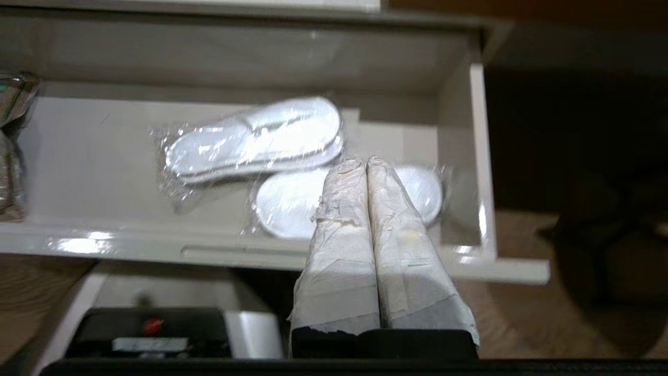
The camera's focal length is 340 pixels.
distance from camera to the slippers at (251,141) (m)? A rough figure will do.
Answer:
0.49 m
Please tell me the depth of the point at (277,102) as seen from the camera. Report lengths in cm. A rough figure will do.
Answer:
55 cm
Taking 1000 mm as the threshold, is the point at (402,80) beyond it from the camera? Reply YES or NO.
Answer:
NO
